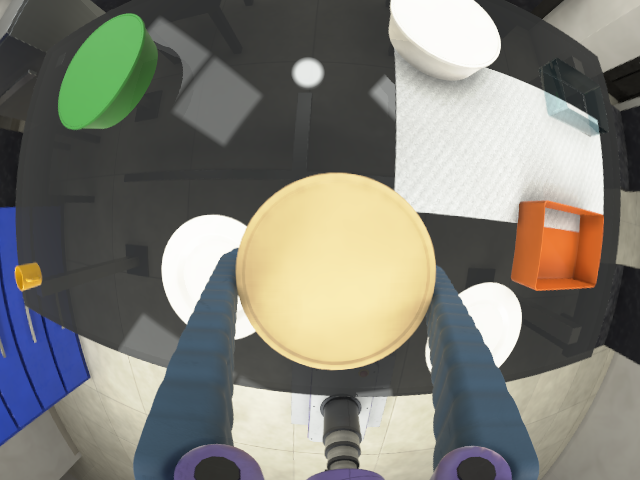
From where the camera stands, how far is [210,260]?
0.493m

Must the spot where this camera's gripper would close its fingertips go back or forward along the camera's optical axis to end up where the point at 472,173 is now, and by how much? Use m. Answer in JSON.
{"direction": "forward", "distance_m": 0.155}

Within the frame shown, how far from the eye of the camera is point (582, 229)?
1.447ft

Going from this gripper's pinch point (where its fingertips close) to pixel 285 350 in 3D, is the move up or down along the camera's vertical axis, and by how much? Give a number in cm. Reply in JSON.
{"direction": "down", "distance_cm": 4.2}

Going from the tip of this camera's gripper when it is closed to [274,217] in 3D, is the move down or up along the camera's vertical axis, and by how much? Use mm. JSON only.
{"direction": "up", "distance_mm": 55}

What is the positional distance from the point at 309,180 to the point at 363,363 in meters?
0.139

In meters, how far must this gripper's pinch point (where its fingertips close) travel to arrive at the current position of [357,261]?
0.126

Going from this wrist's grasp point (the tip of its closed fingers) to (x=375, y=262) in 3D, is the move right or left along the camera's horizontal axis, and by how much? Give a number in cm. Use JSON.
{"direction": "right", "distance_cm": 2.4}

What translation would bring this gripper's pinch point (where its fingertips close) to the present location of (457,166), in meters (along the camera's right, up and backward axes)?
(0.258, 0.185, -0.156)

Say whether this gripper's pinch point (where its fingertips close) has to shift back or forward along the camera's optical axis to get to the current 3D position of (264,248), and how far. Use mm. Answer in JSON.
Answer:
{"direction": "back", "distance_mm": 121}

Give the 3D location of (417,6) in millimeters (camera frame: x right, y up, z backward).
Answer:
(191, 458, -343)

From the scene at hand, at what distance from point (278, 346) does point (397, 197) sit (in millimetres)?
137

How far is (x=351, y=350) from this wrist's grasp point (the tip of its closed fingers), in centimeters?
12.7

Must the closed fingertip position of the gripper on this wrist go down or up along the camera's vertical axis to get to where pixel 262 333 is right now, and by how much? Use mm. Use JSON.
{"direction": "down", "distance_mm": 29}

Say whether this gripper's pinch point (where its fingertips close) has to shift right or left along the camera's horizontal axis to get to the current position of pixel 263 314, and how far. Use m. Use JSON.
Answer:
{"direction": "left", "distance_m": 0.055}

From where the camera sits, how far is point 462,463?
0.115ft

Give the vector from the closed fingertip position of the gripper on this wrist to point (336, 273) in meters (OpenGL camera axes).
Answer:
(-0.003, 0.016, 0.122)

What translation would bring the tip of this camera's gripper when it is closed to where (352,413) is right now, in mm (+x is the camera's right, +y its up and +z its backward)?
(127, -711, -655)

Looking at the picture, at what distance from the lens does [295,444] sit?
1377 millimetres

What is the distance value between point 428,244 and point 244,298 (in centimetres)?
13.6
